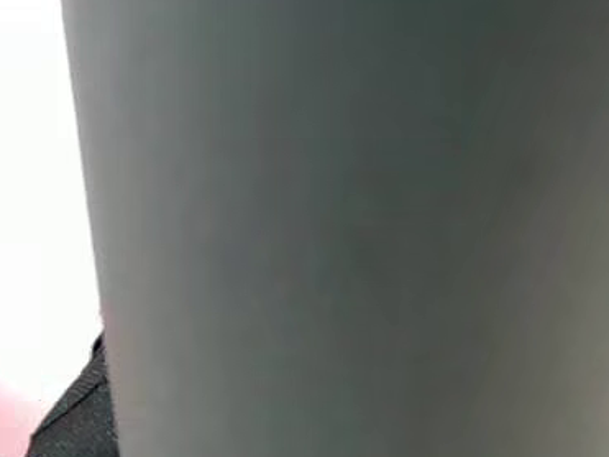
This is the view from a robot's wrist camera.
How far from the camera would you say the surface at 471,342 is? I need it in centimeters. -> Depth: 4.5 centimeters.
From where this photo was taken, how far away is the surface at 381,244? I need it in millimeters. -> About 42 millimeters from the camera.
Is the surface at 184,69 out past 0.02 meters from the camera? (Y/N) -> Y
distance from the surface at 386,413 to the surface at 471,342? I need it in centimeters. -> Looks like 0.9 centimeters.
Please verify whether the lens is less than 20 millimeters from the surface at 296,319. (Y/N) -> N
